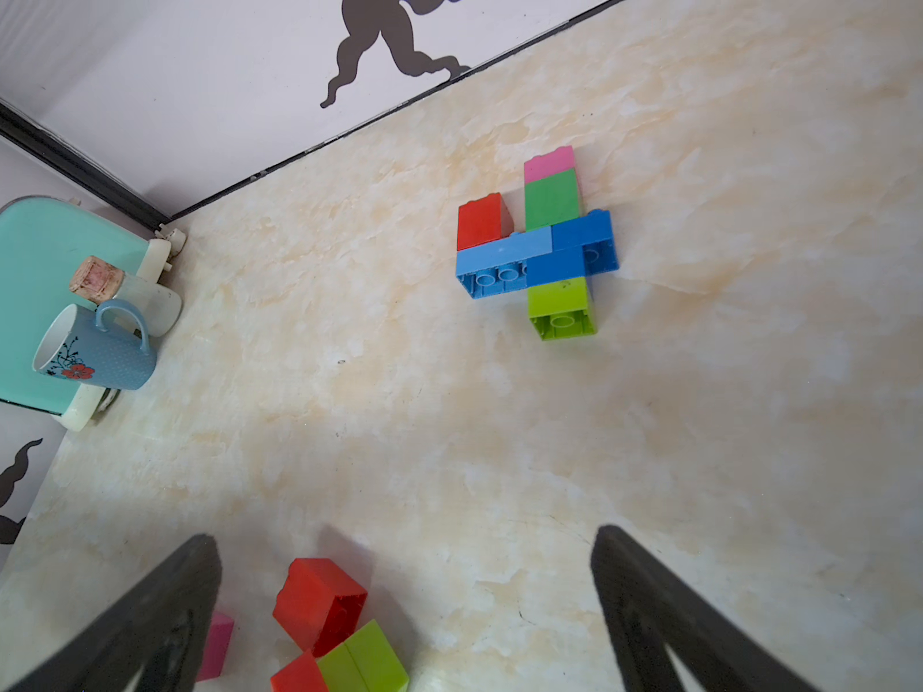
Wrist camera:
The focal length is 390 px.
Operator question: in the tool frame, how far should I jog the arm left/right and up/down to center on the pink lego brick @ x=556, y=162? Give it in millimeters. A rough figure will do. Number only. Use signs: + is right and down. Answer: 98, -67
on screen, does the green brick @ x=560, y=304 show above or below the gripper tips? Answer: Above
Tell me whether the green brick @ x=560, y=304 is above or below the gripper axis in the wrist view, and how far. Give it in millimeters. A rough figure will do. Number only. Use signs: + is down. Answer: -5
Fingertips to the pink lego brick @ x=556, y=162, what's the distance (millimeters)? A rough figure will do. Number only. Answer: 246
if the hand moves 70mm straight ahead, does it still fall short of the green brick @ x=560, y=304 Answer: Yes
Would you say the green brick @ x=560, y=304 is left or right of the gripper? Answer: right
